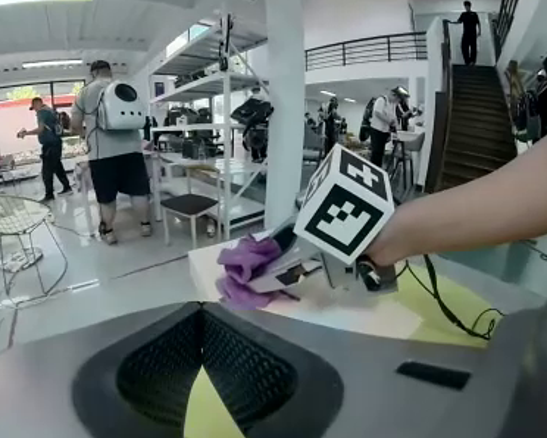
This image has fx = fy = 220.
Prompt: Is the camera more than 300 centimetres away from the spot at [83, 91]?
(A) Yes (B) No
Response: (B) No

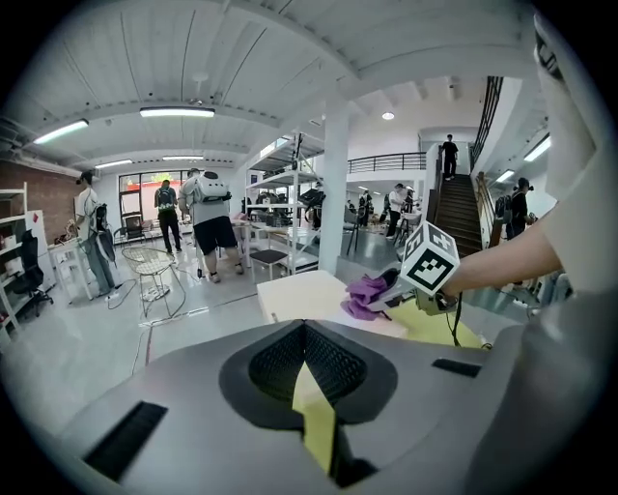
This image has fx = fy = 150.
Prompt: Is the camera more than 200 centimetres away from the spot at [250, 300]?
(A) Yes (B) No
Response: (B) No

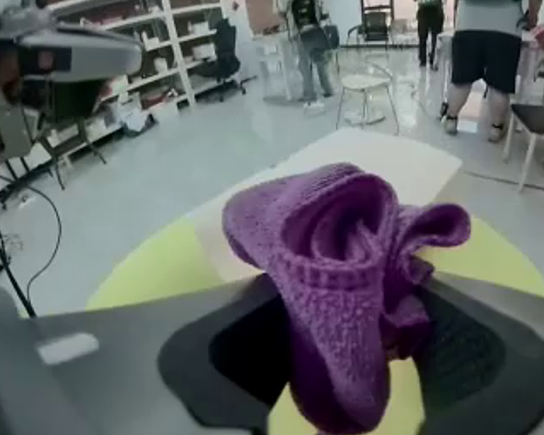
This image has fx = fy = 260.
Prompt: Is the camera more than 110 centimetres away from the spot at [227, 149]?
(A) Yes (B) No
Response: (A) Yes

